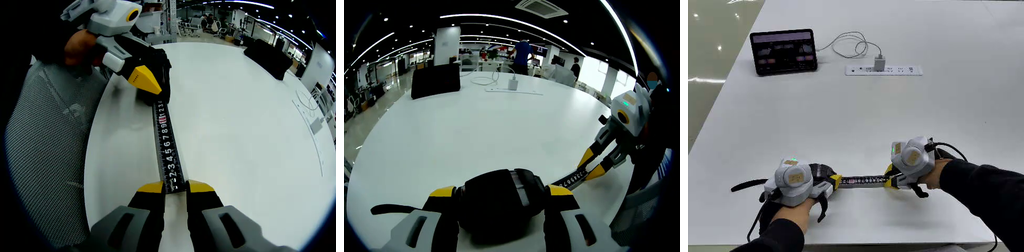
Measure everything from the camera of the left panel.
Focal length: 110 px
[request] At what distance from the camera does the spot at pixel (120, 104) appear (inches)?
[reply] 7.9 in
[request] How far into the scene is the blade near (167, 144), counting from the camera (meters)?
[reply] 0.138 m
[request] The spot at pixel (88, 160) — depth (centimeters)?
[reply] 14.2 cm
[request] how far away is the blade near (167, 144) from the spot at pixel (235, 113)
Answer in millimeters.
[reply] 134 mm
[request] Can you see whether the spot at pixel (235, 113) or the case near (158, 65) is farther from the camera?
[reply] the spot at pixel (235, 113)
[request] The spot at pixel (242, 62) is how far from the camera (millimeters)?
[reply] 307 mm
